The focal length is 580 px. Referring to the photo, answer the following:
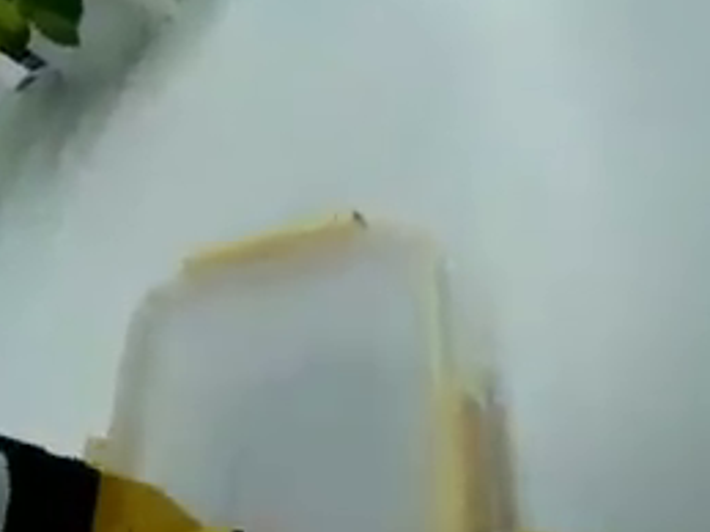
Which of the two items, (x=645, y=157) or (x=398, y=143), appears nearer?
(x=645, y=157)

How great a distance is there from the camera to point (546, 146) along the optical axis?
247 mm

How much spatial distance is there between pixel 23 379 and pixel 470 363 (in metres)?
0.285

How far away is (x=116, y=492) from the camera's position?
3.56 inches

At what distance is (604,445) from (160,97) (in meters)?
0.422

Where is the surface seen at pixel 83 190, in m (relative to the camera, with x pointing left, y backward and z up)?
(0.215, -0.421, 0.059)

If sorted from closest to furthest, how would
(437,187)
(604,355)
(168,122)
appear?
(604,355)
(437,187)
(168,122)

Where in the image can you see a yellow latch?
[275,242]

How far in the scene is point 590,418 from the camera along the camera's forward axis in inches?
6.94

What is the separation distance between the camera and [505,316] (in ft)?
0.694

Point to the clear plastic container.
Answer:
(300, 415)

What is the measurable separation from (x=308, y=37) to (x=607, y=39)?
214 mm

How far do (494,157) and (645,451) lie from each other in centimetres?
14.7

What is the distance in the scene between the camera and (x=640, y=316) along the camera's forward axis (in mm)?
187

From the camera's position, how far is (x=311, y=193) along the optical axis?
0.296m

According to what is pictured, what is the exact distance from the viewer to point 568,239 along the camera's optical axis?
0.217 m

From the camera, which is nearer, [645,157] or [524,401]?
[524,401]

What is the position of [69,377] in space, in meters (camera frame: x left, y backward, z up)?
(0.166, -0.304, -0.064)

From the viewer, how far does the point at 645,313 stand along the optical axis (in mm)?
187

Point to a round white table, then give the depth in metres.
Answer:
[683,165], 0.210 metres
